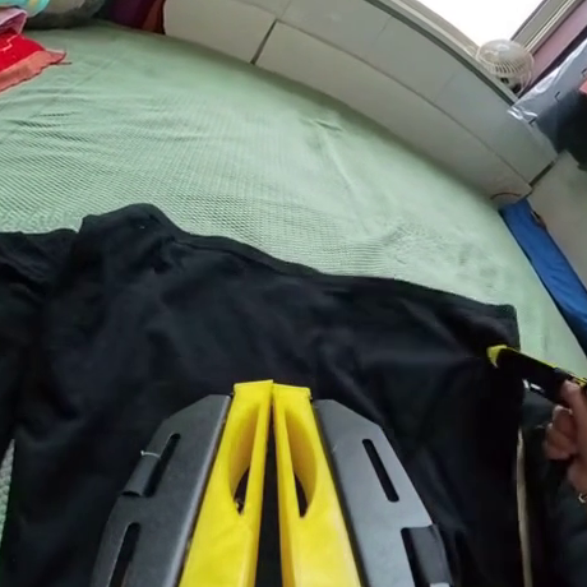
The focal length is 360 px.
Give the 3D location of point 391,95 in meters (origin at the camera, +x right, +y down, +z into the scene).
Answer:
(0.386, -0.826, 1.385)

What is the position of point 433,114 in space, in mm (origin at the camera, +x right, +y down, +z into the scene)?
(573, -787, 1430)

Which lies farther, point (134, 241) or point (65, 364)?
point (134, 241)

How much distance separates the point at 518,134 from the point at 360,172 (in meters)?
1.121

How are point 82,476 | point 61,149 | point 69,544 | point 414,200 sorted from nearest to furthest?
point 69,544, point 82,476, point 61,149, point 414,200

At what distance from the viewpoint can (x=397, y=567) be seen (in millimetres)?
57

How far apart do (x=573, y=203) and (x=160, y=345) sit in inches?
74.12

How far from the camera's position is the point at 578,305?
1084mm

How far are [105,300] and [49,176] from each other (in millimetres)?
272

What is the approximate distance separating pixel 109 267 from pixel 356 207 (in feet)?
1.781

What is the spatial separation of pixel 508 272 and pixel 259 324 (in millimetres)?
949

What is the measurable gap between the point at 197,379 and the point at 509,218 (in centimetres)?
160.1

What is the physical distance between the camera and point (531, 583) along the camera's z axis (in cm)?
29.1

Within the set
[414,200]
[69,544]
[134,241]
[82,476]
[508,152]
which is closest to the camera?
[69,544]

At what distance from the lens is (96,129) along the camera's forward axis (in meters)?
0.564

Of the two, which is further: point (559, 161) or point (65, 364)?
point (559, 161)

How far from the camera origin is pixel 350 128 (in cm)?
119.7

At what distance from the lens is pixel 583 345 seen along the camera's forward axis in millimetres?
1044

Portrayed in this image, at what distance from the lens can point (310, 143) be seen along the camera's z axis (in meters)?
0.908

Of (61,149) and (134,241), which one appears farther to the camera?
(61,149)

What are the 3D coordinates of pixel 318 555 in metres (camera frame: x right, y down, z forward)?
(0.006, 0.053, 0.060)

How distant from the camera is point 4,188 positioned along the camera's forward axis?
0.392 metres

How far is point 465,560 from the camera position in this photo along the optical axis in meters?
0.297
